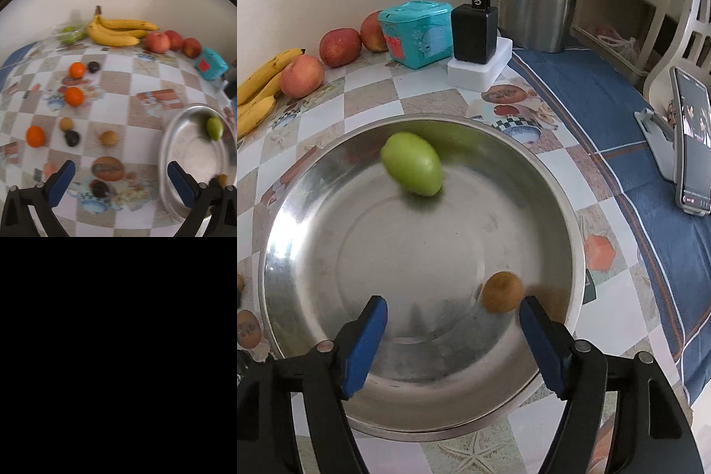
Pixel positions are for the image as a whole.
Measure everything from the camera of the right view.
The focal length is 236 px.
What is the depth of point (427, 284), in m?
0.164
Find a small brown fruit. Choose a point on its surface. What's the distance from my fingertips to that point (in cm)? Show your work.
Where the fingertips would meet: at (454, 303), depth ≈ 12.9 cm
Small brown fruit: at (502, 291), depth ≈ 14.6 cm
Forward = object depth − fingertip depth = 14.6 − 12.9 = 1.7 cm
Right of the fingertips ≈ 3.1 cm
Down from the fingertips ≈ -0.2 cm
Straight-line distance = √(forward² + right² + down²) = √(1.7² + 3.1² + (-0.2)²) = 3.5 cm
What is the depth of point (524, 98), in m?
0.221
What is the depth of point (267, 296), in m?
0.137
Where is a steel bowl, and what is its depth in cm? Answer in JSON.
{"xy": [568, 221], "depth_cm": 13.7}
